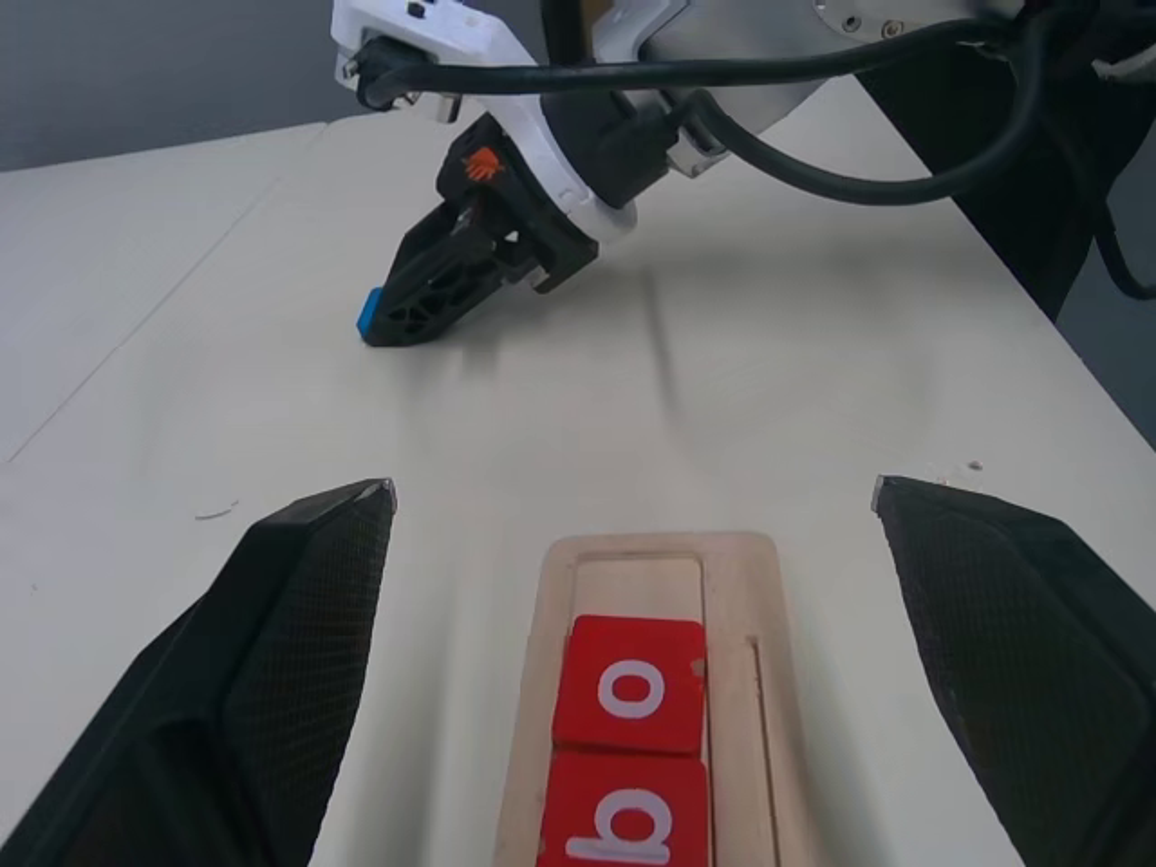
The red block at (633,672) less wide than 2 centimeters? no
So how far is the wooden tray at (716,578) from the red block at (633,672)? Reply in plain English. Roughly 3.6 centimeters.
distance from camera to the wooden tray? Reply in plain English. Estimated at 17.7 centimeters.
